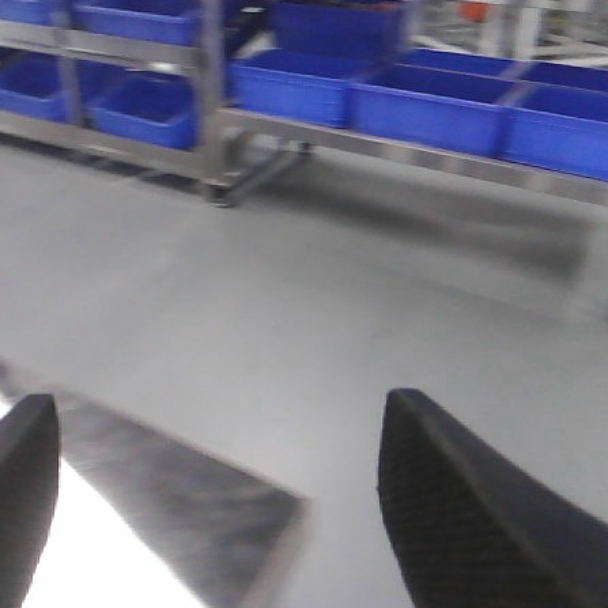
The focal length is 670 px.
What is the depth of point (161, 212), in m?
2.470
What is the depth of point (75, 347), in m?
1.770
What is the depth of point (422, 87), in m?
2.259
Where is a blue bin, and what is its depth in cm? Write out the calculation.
Pixel: (437, 108)
Edge pixels: (353, 92), (504, 120)
Size in pixels = √((504 − 353)² + (120 − 92)²) = 154 px
Physical size ≈ 44.6 cm
Distance from the camera = focal length × physical size / size in pixels = 670 × 44.6 / 154 = 194.0 cm
